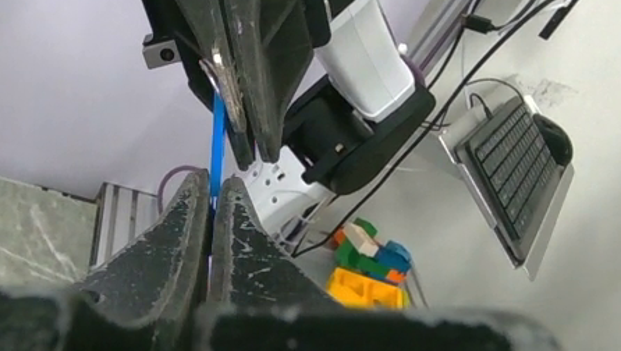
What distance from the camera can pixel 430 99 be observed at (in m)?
0.538

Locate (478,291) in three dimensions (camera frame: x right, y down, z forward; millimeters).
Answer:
(400, 277, 1540)

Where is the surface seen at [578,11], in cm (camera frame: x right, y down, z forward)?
(44.4, -27.5, 103.1)

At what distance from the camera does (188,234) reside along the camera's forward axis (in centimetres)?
10.1

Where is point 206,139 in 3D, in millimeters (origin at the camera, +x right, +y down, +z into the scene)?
(-152, -52, 864)

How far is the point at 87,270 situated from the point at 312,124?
38.9 cm

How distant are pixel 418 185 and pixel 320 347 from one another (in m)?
1.221

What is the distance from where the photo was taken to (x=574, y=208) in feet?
4.575

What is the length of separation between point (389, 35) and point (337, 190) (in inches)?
6.21

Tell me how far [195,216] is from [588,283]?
1.663 metres

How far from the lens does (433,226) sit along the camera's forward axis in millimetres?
1337

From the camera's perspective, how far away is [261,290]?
0.081 meters

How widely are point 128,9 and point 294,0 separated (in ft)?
1.811

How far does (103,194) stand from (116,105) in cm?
15.0

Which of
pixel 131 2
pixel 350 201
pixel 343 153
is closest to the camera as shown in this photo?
pixel 343 153

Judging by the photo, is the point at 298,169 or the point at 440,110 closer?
the point at 298,169

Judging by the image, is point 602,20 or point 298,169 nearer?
point 298,169

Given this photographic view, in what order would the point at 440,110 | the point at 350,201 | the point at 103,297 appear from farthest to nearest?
1. the point at 350,201
2. the point at 440,110
3. the point at 103,297

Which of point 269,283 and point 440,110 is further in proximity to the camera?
point 440,110

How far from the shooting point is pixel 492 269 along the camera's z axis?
4.882ft

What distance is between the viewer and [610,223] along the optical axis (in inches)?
57.25

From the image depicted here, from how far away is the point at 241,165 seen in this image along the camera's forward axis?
0.180 metres

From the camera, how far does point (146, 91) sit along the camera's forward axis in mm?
791
